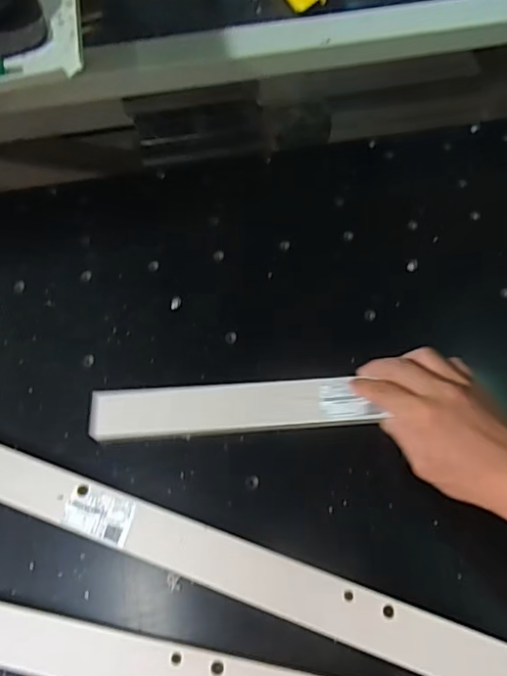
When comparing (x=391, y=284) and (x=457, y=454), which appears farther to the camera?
(x=391, y=284)

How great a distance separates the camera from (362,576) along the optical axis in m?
0.468

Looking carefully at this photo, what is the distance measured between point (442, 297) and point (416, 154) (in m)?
0.189

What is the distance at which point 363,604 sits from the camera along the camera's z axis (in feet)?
1.470

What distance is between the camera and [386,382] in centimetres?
48.2

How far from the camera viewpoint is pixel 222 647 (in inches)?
17.86

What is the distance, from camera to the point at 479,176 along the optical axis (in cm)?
62.4

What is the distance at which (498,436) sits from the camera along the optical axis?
424 mm

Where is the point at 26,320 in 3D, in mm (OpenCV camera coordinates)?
(-230, -18, 580)

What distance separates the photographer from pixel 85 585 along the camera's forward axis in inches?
19.00

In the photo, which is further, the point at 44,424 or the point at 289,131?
the point at 289,131

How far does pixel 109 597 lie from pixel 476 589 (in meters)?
0.299

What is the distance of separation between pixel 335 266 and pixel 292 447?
0.651 feet

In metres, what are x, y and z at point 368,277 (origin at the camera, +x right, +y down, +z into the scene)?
(0.120, -0.064, 0.583)

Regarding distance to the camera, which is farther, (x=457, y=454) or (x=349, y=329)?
(x=349, y=329)

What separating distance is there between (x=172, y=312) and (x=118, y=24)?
0.313m

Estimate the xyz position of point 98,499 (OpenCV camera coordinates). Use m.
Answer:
(-0.131, 0.137, 0.491)

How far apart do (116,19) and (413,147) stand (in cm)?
35.7

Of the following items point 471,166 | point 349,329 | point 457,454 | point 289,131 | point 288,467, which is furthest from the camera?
point 289,131

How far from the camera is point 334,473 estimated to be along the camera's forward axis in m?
0.499

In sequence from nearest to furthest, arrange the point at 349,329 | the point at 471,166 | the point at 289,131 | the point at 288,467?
the point at 288,467 < the point at 349,329 < the point at 471,166 < the point at 289,131

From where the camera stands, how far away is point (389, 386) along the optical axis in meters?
0.479

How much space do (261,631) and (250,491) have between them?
0.354ft
